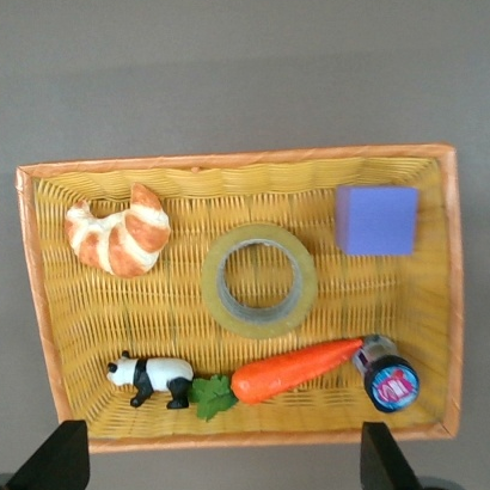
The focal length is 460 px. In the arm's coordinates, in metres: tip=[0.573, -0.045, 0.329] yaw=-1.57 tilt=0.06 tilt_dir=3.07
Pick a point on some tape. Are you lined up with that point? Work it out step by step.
Tape: pixel (247, 322)
Where the gripper would land: (245, 286)
Gap right in the picture: about 0.003 m
Gap up in the picture: about -0.027 m
Picture right, in the arm's axes = (cos(yaw), sin(yaw)) = (cos(-1.57), sin(-1.57)) = (0.001, -1.000)
Picture up, in the arm's axes = (-sin(yaw), cos(yaw)) = (1.000, 0.001)
Move = gap right * picture right + gap up * picture up = 0.003 * (0.001, -1.000) + (-0.027) * (1.000, 0.001) = (-0.027, -0.003) m
New position = tip + move = (0.573, -0.045) + (-0.027, -0.003) = (0.546, -0.048) m
Distance to move = sqrt((-0.027)^2 + (-0.003)^2) = 0.027 m
Lined up (within 0.02 m)? 0.027 >= 0.02, so no
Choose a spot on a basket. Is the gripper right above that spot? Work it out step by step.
Basket: pixel (95, 316)
Where the gripper would land: (245, 286)
Gap right in the picture: about -0.161 m
Gap up in the picture: about -0.029 m
Picture right, in the arm's axes = (cos(yaw), sin(yaw)) = (cos(-1.57), sin(-1.57)) = (0.001, -1.000)
Picture up, in the arm's axes = (-sin(yaw), cos(yaw)) = (1.000, 0.001)
Move = gap right * picture right + gap up * picture up = -0.161 * (0.001, -1.000) + (-0.029) * (1.000, 0.001) = (-0.029, 0.161) m
New position = tip + move = (0.573, -0.045) + (-0.029, 0.161) = (0.544, 0.116) m
Distance to move = sqrt((-0.029)^2 + 0.161^2) = 0.164 m
Lined up (within 0.02 m)? 0.164 >= 0.02, so no
